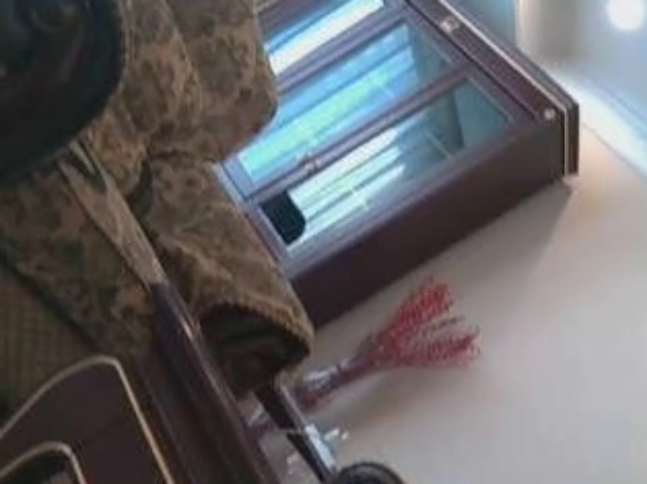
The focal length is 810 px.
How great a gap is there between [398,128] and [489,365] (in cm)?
111.2

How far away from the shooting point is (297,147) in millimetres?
3709

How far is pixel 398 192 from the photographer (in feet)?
10.921

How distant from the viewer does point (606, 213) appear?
11.607 ft

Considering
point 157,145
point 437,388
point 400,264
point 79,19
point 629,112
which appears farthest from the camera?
point 629,112

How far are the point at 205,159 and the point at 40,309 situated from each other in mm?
818

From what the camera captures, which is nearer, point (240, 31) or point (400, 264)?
point (240, 31)

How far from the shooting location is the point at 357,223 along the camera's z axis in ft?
10.804

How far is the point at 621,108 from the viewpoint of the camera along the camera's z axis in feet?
12.647

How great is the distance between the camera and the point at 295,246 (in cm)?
333.9

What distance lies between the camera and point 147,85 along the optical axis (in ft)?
6.067

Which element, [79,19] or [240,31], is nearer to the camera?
[79,19]

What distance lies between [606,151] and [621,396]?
4.043 feet

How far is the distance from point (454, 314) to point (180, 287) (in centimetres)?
184.0

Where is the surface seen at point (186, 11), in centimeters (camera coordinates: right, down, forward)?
(-31.7, -52.9, 195.1)

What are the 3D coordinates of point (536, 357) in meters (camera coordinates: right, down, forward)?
(0.856, 0.466, 3.207)

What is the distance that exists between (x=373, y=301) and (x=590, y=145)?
1.244 meters

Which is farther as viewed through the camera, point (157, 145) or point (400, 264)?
point (400, 264)

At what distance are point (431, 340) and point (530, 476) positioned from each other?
0.666 meters

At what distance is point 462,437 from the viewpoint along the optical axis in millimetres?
3075

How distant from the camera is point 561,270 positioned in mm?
3414

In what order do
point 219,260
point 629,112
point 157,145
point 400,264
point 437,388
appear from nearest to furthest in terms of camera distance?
1. point 219,260
2. point 157,145
3. point 437,388
4. point 400,264
5. point 629,112

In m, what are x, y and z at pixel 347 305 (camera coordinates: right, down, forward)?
(0.103, 0.283, 3.508)
